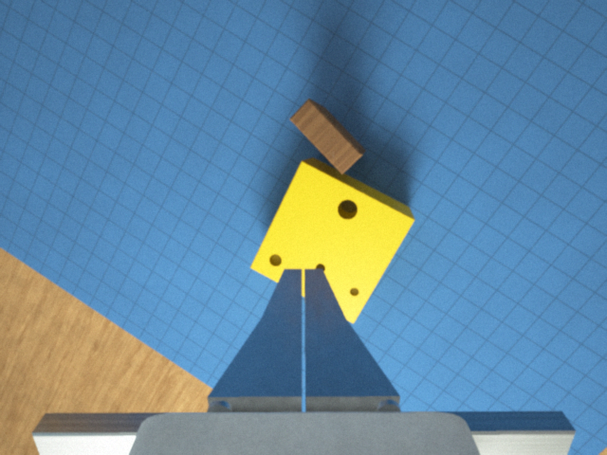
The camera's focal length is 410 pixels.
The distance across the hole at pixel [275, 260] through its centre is 0.3 in.
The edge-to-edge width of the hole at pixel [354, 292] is 0.2 in.
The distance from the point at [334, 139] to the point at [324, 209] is 1.7 in.
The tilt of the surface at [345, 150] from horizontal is 0°.
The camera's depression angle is 74°.
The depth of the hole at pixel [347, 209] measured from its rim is 0.8 in.
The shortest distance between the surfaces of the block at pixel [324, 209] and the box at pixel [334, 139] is 0.2 in.
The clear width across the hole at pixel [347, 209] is 0.4 in.
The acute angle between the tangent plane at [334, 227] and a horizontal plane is 0°.
